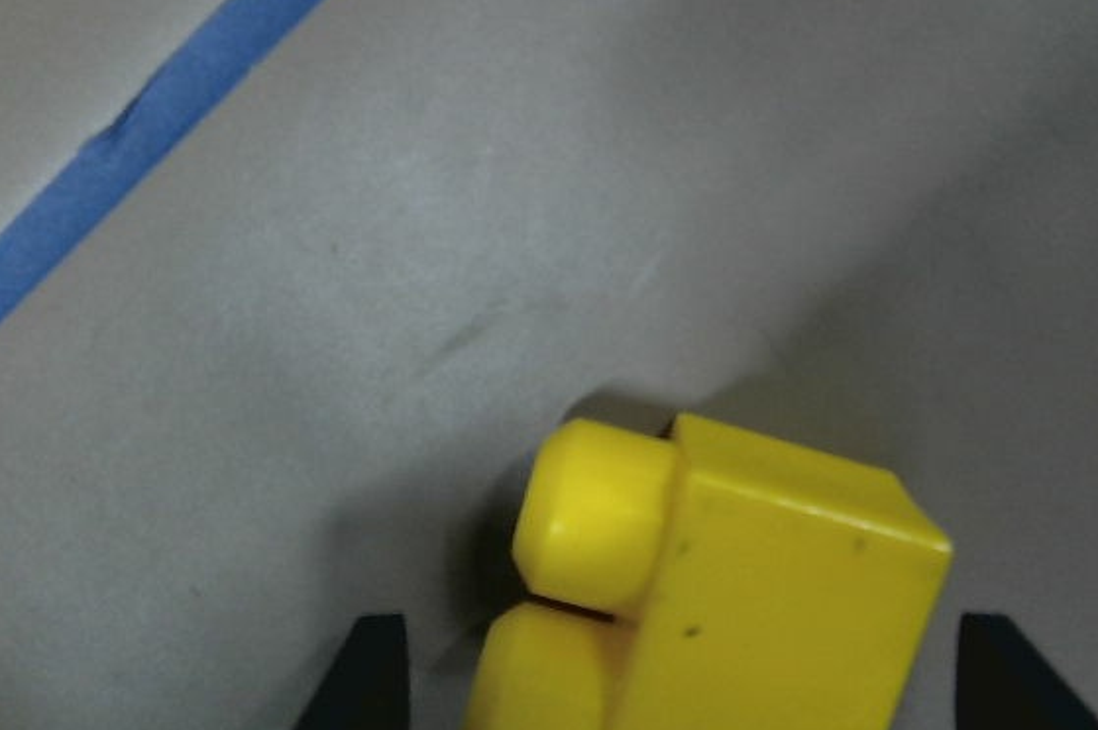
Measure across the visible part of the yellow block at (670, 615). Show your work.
Real size ≈ 5.4 cm
Opposite edges: (522, 575), (905, 679)
Size in the image = √((905 − 522)² + (679 − 575)²) = 397 px
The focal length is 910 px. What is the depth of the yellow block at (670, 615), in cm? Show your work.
Distance = focal length × real size / size in the image = 910 × 5.4 / 397 = 12.4 cm
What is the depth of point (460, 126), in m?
0.145
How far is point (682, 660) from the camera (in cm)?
12.4
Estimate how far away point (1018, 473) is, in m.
0.152
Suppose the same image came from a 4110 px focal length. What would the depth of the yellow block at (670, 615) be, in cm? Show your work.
Distance = focal length × real size / size in the image = 4110 × 5.4 / 397 = 55.9 cm
